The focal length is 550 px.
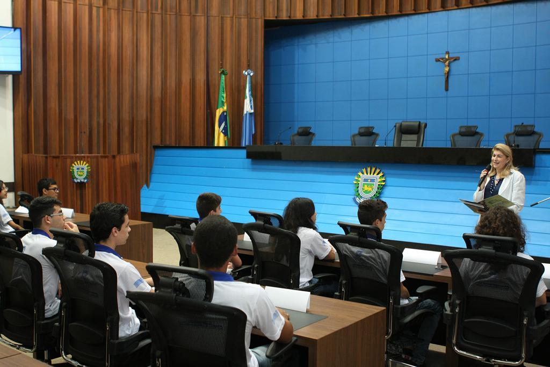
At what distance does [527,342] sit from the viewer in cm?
275

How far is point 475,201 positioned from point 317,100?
6273 mm

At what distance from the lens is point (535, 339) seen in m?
2.75

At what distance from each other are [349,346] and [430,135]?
8027 mm

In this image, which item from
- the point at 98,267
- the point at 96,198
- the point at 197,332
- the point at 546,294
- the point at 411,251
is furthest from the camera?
the point at 96,198

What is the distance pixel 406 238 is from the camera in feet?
22.0

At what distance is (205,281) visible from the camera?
1.81m

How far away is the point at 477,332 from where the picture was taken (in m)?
2.86

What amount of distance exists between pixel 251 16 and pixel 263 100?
1.59m

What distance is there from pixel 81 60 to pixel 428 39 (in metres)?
5.98

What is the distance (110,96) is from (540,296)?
27.4 feet

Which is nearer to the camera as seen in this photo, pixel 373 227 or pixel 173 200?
pixel 373 227

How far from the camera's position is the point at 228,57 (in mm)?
10367

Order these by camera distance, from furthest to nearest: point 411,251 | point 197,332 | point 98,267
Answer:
point 411,251, point 98,267, point 197,332

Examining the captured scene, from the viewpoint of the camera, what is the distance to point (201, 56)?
1024 cm

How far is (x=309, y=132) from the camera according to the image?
879cm

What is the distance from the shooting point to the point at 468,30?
9.35m

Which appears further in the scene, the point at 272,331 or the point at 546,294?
the point at 546,294

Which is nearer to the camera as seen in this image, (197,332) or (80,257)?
(197,332)

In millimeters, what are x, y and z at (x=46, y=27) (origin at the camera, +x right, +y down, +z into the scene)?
(-3713, -2540, 9008)

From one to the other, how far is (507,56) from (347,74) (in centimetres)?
283

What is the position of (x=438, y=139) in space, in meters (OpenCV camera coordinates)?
(2.86, -0.77, 9.73)

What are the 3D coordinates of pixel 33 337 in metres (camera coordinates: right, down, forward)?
(-1.26, 0.80, 2.89)
